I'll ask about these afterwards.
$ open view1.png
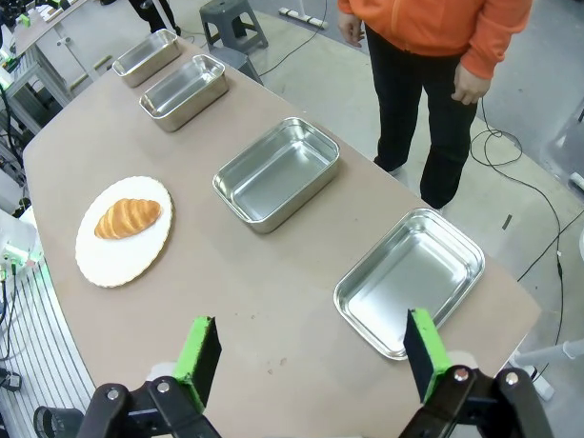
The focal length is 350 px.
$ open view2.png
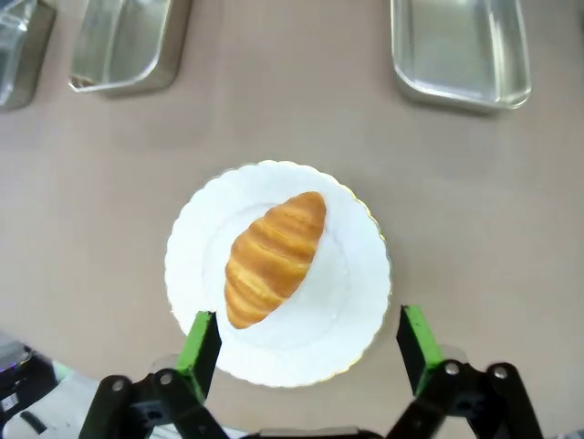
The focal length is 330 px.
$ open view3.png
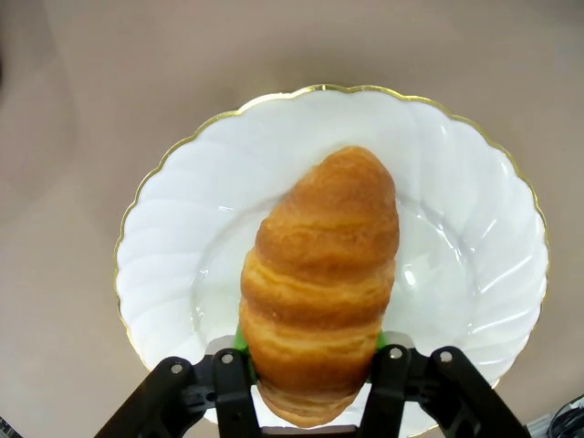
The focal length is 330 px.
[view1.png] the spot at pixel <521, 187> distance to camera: 141 centimeters
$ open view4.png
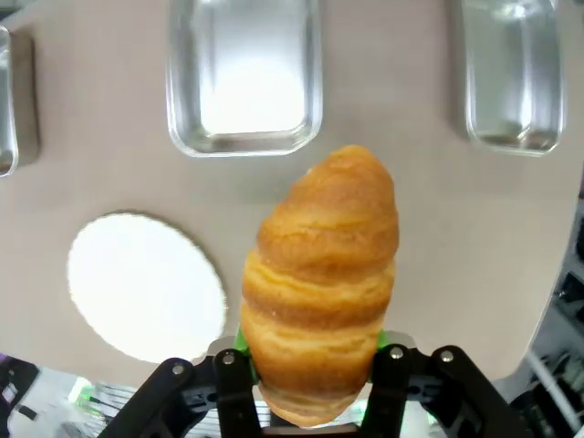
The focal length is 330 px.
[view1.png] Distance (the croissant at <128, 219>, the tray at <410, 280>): 46 centimeters
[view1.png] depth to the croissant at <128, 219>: 55 centimeters
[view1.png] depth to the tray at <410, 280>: 45 centimeters
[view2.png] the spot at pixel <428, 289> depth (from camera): 29 centimeters
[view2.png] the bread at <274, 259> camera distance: 27 centimeters
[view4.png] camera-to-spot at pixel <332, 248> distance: 10 centimeters
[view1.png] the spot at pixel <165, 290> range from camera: 52 centimeters
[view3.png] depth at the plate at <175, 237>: 14 centimeters
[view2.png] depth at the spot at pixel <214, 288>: 32 centimeters
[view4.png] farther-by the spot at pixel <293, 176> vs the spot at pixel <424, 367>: 23 centimeters
